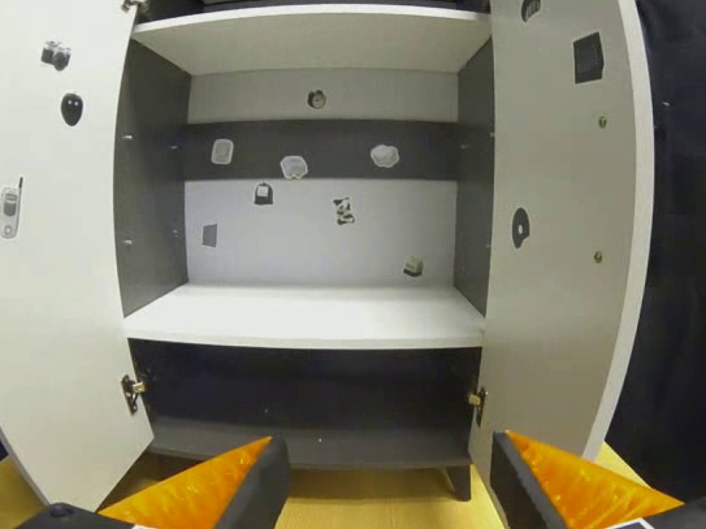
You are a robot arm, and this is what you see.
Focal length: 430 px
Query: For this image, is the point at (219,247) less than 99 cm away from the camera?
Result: Yes.
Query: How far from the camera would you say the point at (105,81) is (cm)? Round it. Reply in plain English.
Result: From the viewpoint of this photo, the point at (105,81) is 39 cm away.
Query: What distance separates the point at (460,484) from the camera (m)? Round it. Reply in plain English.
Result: Along the camera's viewing axis, the point at (460,484) is 0.52 m out.
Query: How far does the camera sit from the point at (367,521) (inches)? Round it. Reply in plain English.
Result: The camera sees the point at (367,521) at a depth of 19 in.
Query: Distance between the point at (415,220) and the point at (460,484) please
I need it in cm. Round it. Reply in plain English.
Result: The distance from the point at (415,220) to the point at (460,484) is 49 cm.
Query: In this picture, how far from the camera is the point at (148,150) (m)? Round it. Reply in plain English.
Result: From where the picture was taken, the point at (148,150) is about 0.55 m away.
